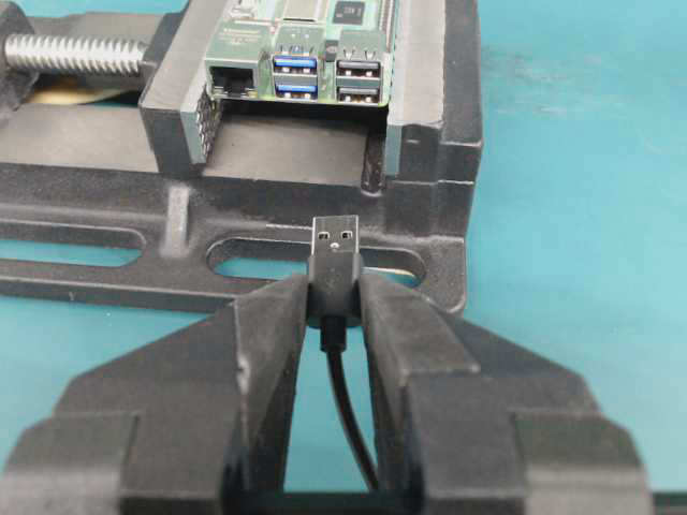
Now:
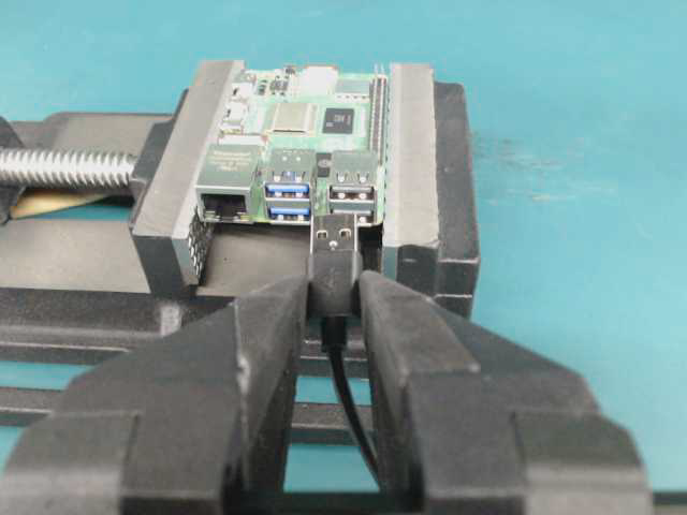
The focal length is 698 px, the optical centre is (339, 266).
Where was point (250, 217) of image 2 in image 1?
[258, 94]
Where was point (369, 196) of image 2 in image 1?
[376, 74]
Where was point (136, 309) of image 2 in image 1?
[145, 189]
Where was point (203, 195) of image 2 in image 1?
[212, 69]
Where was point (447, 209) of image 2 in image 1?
[452, 98]
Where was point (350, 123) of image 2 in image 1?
[360, 15]
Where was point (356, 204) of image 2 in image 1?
[363, 81]
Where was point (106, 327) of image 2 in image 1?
[115, 209]
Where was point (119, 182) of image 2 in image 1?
[130, 70]
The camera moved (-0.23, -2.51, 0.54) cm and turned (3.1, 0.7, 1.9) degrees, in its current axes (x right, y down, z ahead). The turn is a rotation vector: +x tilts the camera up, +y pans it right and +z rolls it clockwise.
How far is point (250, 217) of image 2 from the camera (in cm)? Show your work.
Same point in image 1: (258, 94)
Lens distortion: small
Without the rotation = (258, 94) rotated by (-3.1, -0.7, -1.9) degrees = (245, 136)
Parallax in y = 136 - 217 = -81 px
Pixels from centre = 136 - 266 = -130 px
Depth = (focal length * move down - pixels from centre * move ahead) / parallax = (698 * (-2.51) - (-130) * 0.54) / (-81) = (-1751.98 - (-70.2)) / (-81) = -1681.78 / (-81) = 20.8 cm
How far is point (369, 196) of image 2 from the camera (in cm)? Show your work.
Same point in image 1: (376, 74)
Lens distortion: small
Without the rotation = (376, 74) rotated by (-3.1, -0.7, -1.9) degrees = (361, 113)
Parallax in y = 113 - 196 = -83 px
Pixels from centre = 113 - 266 = -153 px
Depth = (focal length * move down - pixels from centre * move ahead) / parallax = (698 * (-2.51) - (-153) * 0.54) / (-83) = (-1751.98 - (-82.62)) / (-83) = -1669.36 / (-83) = 20.1 cm
